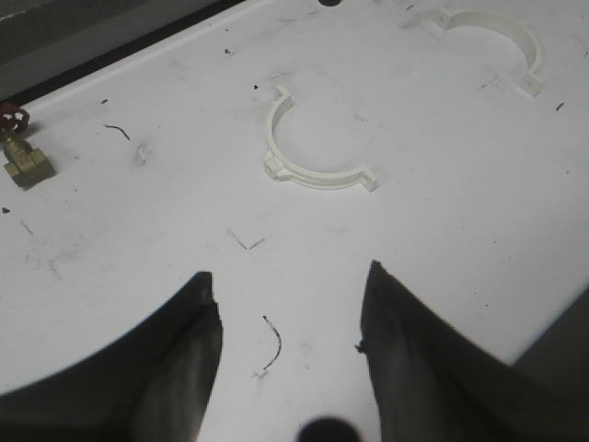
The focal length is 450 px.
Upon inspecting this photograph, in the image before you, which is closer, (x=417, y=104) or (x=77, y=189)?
(x=77, y=189)

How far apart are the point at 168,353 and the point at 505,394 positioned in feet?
0.181

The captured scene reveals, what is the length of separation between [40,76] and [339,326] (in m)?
0.396

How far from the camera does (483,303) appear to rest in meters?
0.382

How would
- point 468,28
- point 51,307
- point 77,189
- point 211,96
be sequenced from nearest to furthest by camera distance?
1. point 51,307
2. point 77,189
3. point 211,96
4. point 468,28

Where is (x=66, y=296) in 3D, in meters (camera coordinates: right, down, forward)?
(-0.188, 0.079, 0.375)

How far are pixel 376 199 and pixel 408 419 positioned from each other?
0.350 m

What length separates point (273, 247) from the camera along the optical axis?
15.86 inches

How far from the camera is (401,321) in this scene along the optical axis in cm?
9.3

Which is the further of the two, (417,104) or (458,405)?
(417,104)

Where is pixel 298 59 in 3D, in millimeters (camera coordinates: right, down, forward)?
(4, -163, 523)

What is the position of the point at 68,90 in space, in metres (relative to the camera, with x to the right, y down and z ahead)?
(-0.242, -0.117, 0.487)

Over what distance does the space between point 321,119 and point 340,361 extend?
0.246 metres

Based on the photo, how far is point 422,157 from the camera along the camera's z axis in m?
0.457

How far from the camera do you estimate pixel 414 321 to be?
0.092 meters

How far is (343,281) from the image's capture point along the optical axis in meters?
0.388

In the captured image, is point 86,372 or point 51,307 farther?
point 51,307

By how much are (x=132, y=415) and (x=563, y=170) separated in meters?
0.490

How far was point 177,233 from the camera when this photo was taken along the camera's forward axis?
0.407 meters

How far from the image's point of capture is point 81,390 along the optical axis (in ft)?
0.217

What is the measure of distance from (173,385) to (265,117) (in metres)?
0.414

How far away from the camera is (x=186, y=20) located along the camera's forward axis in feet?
1.800

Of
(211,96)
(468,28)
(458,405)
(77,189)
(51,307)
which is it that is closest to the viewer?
(458,405)
